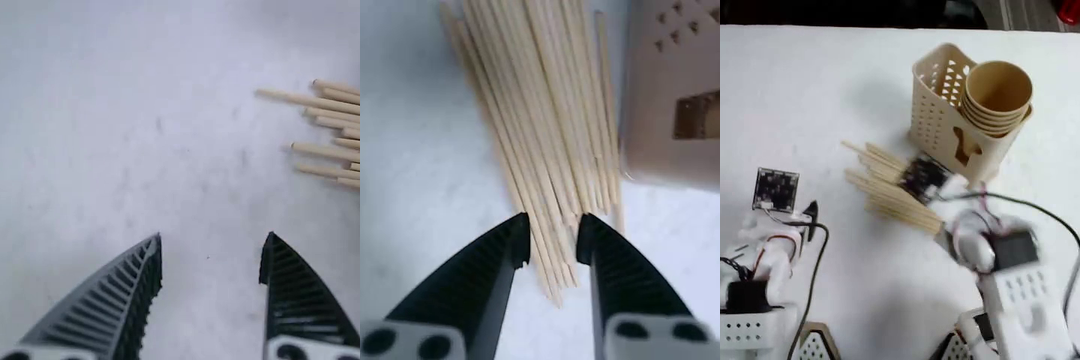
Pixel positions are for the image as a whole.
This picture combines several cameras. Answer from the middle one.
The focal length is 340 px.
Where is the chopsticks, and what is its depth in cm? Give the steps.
Position in the image: (533, 112)
Opposite edges: (497, 157), (614, 114)
Span in pixels = √((614 − 497)² + (157 − 114)²) = 125 px
Actual span ≈ 8.4 cm
Distance = focal length × actual span / span in pixels = 340 × 8.4 / 125 = 22.8 cm
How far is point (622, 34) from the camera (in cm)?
23.7
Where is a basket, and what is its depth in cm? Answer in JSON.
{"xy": [705, 52], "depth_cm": 15.3}
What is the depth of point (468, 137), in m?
0.21
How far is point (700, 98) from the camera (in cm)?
15.6
